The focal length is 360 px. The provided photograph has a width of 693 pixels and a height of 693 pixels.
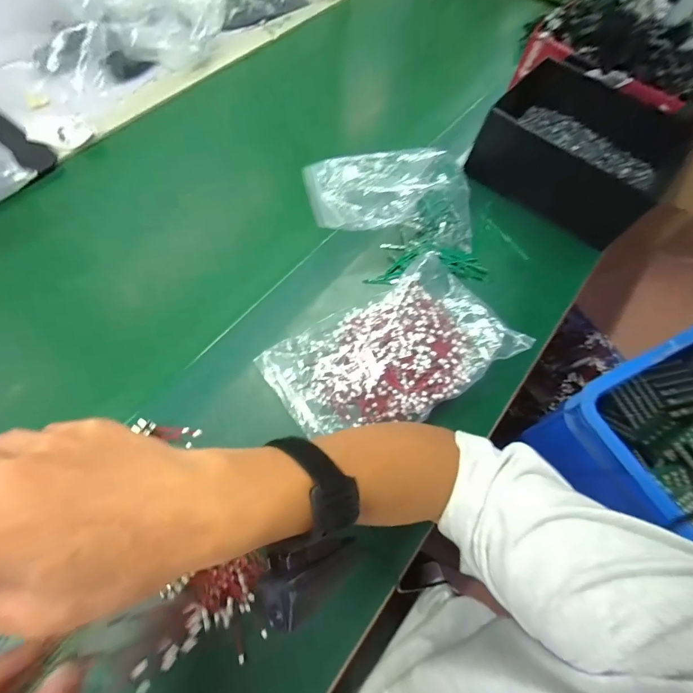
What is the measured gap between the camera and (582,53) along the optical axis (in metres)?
0.595

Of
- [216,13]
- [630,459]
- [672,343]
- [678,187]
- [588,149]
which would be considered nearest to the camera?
[630,459]

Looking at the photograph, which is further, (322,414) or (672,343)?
(672,343)

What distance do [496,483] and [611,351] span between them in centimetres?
83.1

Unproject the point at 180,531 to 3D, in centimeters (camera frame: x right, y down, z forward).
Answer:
(-7.4, 8.2, 14.6)

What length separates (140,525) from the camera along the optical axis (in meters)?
0.139

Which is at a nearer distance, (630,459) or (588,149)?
(630,459)

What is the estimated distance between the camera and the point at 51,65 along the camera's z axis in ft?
1.810

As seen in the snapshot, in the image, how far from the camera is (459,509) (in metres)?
0.250

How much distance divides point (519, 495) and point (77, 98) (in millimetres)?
828

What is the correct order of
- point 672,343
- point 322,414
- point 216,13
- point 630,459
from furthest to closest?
point 216,13, point 672,343, point 630,459, point 322,414

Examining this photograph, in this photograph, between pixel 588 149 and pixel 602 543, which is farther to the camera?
pixel 588 149

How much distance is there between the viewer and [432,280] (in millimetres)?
444

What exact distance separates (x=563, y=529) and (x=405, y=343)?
0.198m

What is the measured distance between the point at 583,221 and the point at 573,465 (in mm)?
339

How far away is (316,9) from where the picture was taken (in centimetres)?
79.2

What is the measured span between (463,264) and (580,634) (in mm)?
392

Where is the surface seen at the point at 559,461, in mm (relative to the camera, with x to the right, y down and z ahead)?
(318, 177, 549)

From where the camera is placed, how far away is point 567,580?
199 mm

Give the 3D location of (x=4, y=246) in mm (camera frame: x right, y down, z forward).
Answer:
(-452, -129, 446)

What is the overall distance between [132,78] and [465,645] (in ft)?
3.079

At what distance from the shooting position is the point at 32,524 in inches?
4.78

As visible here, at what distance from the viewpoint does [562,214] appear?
21.08 inches
